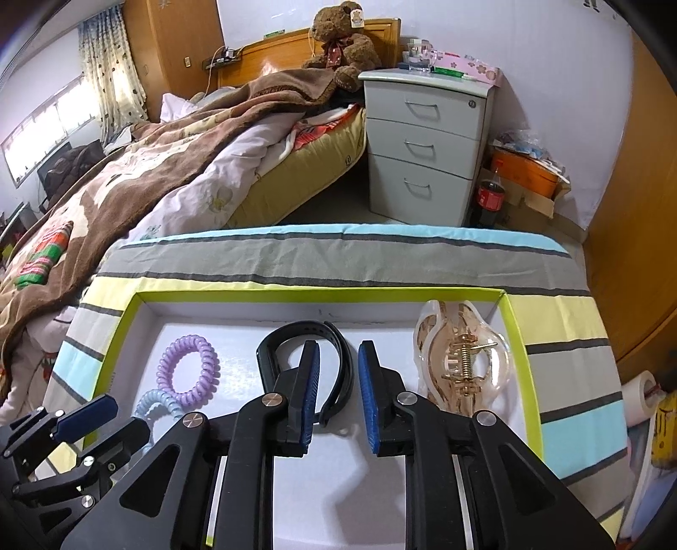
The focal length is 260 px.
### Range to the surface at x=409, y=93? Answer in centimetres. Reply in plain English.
It's about 59.8 cm away.

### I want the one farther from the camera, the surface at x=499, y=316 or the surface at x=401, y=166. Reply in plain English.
Probably the surface at x=401, y=166.

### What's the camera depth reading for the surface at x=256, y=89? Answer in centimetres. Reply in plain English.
The depth is 77.9 cm.

